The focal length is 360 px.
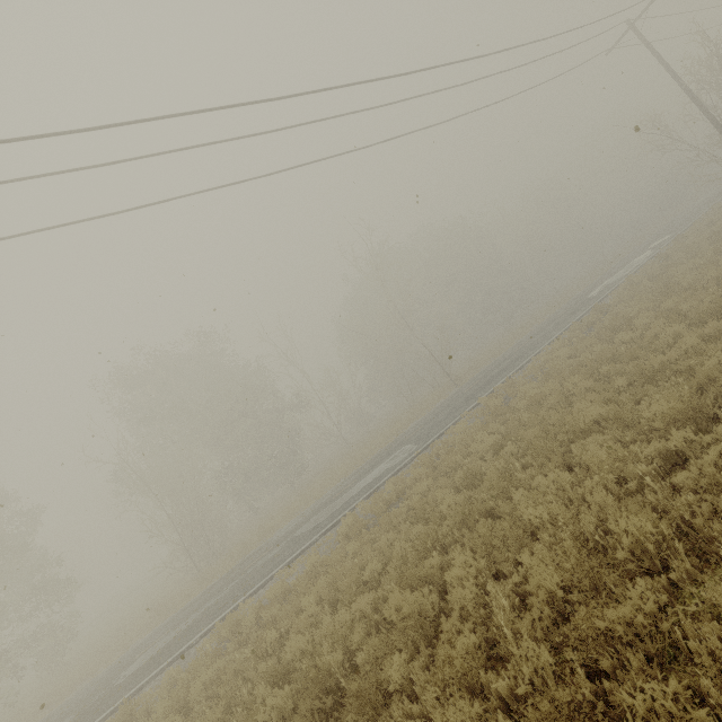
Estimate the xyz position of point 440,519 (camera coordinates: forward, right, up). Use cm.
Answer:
(845, 186, -371)

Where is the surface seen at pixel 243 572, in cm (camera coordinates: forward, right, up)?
(1616, -528, -947)

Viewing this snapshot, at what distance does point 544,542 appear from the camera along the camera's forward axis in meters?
5.54

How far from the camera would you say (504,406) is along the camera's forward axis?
1347cm

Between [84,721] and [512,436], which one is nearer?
[512,436]

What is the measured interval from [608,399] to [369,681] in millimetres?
8260

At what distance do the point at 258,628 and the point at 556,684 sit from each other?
8548 mm

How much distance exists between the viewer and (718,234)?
52.8 feet

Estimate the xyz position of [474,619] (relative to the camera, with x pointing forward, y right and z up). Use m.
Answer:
(5.16, 1.62, -3.70)

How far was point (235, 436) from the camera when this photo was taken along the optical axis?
28.9 meters

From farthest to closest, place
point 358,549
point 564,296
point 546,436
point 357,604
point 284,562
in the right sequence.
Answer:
1. point 564,296
2. point 284,562
3. point 358,549
4. point 546,436
5. point 357,604

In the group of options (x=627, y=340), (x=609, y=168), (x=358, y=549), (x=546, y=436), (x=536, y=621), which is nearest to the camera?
(x=536, y=621)

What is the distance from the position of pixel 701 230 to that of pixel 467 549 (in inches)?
980

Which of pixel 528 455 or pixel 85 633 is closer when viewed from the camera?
pixel 528 455

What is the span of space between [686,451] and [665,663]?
319cm

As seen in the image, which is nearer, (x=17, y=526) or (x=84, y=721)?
(x=84, y=721)

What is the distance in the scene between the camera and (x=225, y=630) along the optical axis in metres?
10.4

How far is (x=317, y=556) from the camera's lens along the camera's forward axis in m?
11.1
